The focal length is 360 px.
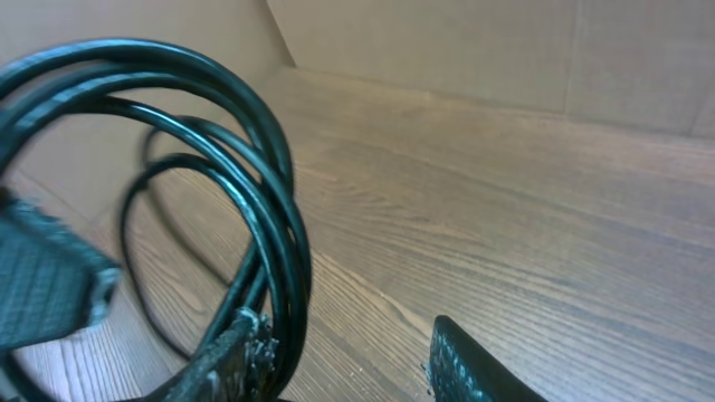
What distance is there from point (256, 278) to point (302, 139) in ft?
2.131

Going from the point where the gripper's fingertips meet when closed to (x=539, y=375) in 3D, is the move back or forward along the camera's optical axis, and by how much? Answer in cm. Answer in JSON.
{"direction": "forward", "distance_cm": 23.9}

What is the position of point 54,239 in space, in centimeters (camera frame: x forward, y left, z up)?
(7.5, 6.3, -0.8)

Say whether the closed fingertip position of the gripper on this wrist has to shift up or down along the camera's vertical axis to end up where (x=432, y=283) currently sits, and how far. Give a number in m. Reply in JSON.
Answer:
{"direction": "down", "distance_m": 0.065}

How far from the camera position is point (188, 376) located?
61 mm

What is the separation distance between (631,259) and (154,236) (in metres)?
0.733

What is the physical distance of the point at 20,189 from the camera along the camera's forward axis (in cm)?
70.1

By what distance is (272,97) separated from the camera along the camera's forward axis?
35.37 inches

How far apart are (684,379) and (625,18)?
1.220 feet

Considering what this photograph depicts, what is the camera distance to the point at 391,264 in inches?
18.36

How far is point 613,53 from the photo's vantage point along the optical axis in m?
0.438

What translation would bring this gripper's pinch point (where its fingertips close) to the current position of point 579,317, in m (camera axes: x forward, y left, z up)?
(0.259, -0.222, -0.082)

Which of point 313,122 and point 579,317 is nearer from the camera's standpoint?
point 579,317

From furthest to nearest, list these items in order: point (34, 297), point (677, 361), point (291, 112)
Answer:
1. point (291, 112)
2. point (677, 361)
3. point (34, 297)

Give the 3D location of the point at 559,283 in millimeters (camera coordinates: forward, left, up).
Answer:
(382, -217, -89)

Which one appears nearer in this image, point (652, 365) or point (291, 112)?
point (652, 365)

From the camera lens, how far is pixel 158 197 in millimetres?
770

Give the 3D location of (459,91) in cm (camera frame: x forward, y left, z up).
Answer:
(64.4, -18.8, 19.2)

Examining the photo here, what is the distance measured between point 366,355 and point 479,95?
1.508 ft

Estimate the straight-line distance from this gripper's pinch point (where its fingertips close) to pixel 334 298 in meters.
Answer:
0.379

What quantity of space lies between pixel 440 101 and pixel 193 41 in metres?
0.584

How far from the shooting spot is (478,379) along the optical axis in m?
0.063

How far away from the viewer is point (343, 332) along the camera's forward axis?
1.403 feet

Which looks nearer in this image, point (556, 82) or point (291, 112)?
point (556, 82)

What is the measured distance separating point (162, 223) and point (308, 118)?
35.8 cm

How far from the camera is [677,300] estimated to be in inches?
13.23

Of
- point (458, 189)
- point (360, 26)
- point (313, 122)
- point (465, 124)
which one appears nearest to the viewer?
point (458, 189)
